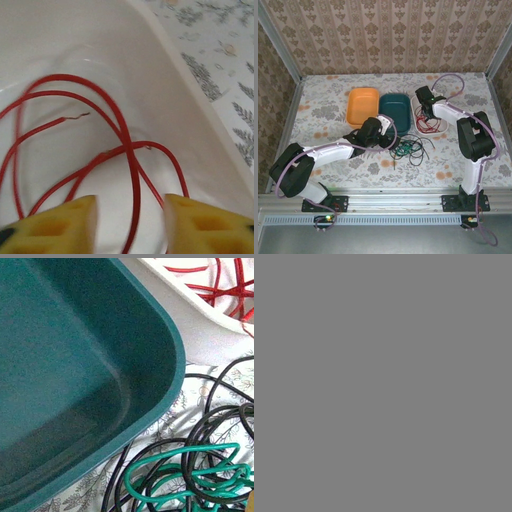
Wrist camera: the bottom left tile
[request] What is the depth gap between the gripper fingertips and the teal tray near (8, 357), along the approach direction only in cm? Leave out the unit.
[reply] 13.0
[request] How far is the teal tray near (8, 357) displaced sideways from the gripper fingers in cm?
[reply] 6.7 left
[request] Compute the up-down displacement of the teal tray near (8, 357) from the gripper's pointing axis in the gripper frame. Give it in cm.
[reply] 1.1 up
